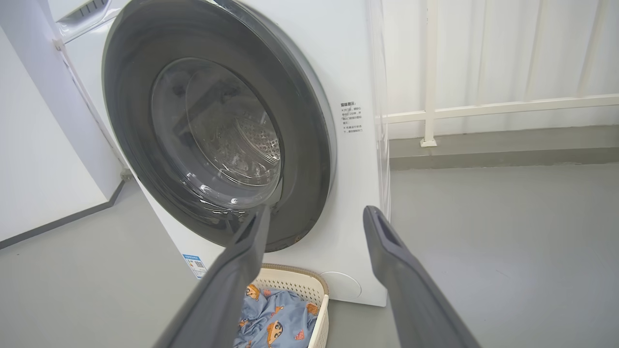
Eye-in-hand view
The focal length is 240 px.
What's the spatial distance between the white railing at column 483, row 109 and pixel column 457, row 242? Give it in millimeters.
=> 631 mm
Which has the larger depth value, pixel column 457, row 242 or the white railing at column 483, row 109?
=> the white railing at column 483, row 109
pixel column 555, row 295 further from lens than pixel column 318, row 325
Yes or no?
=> yes
